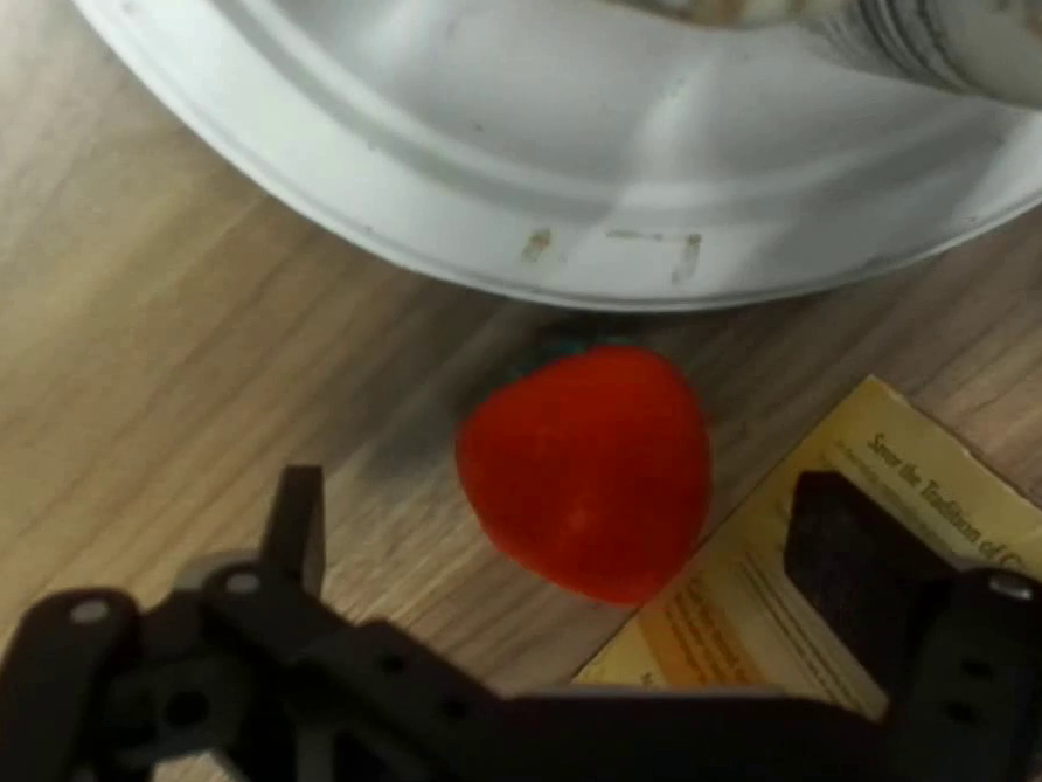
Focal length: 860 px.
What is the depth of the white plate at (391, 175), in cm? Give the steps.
Real size: about 14.6 cm
Opposite edges: (88, 22), (966, 240)
Size in the image = sqrt((966 - 88)^2 + (240 - 22)^2) = 905 px
Distance = focal length * real size / size in the image = 860 * 14.6 / 905 = 13.9 cm
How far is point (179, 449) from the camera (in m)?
0.18
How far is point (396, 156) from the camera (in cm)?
13.8
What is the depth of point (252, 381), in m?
0.17
